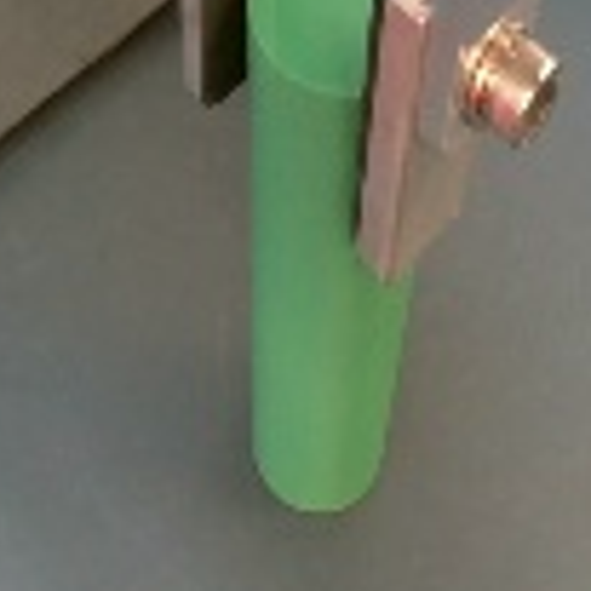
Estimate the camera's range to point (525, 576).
approx. 8.1 in

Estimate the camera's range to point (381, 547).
approx. 8.2 in

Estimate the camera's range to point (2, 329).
approx. 9.1 in

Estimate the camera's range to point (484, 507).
approx. 8.4 in

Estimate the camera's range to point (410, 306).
approx. 9.4 in

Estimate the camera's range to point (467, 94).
approx. 4.5 in

